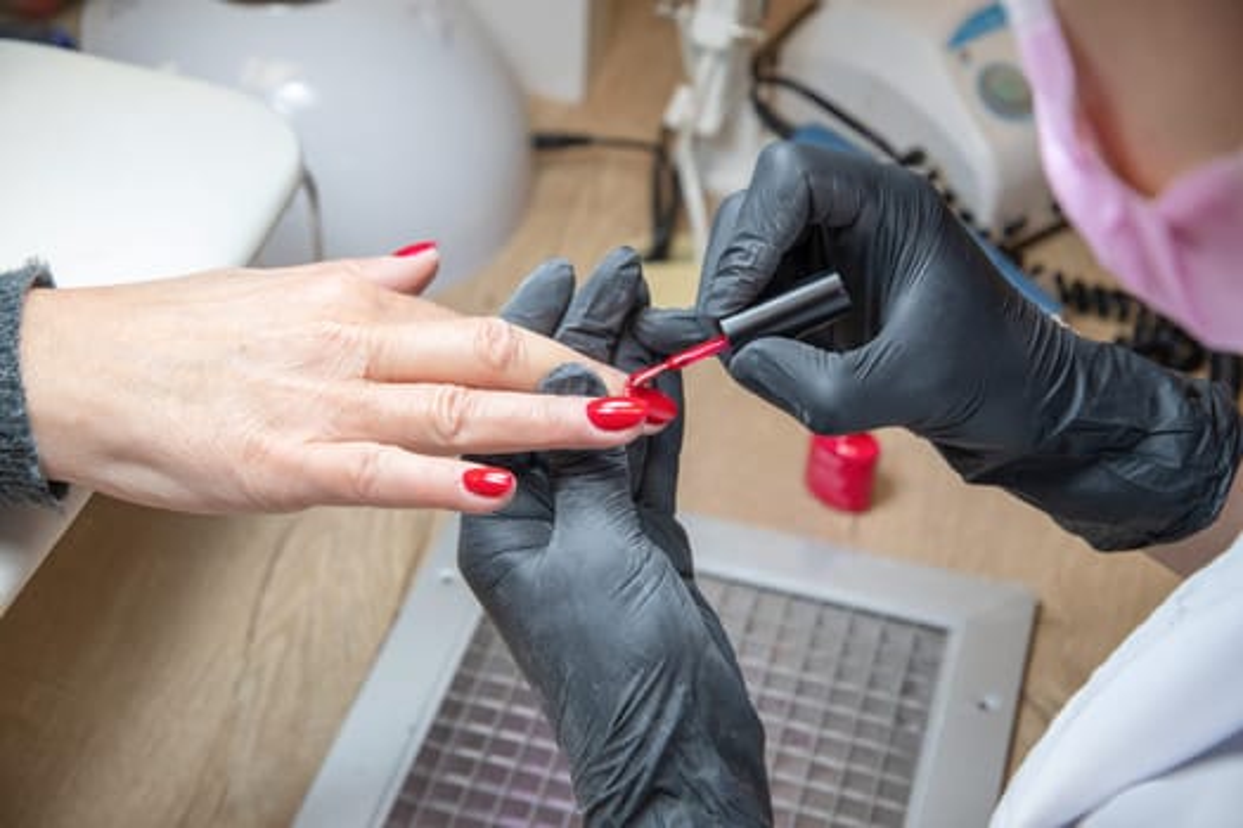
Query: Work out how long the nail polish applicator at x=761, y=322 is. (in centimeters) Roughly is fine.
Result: 6
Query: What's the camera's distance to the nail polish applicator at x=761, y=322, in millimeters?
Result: 535
